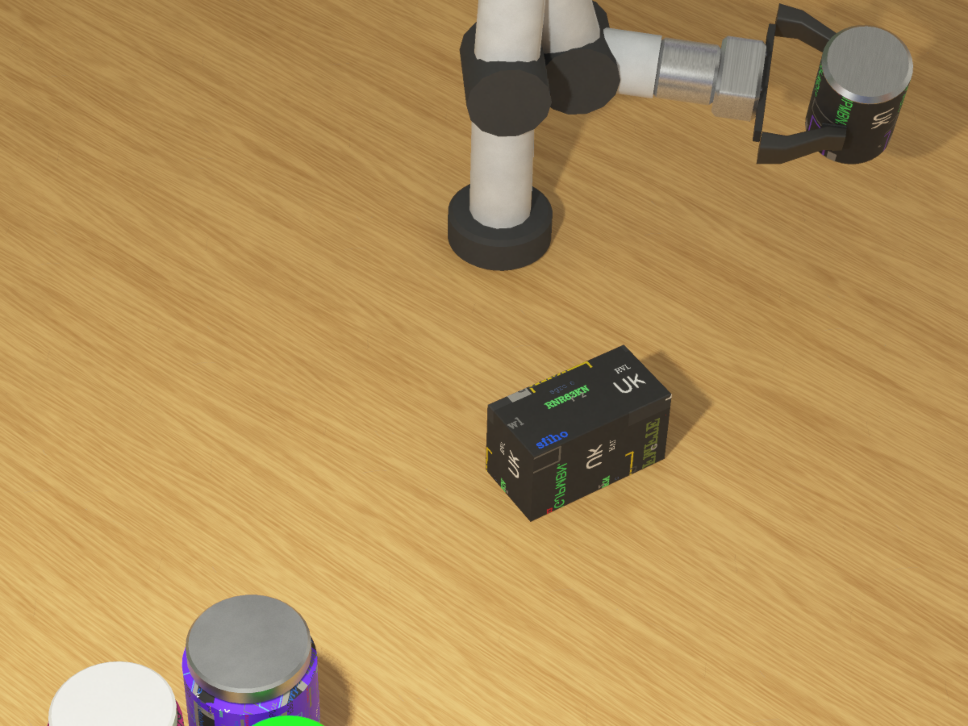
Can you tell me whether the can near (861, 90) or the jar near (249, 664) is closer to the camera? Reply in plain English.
Looks like the jar.
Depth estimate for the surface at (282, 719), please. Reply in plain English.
Depth: 4.8 feet.
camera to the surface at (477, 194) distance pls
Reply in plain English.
It's about 6.3 feet away.
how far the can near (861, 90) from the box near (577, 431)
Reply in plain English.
It's about 1.2 feet.
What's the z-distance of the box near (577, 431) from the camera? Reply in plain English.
Its depth is about 5.6 feet.
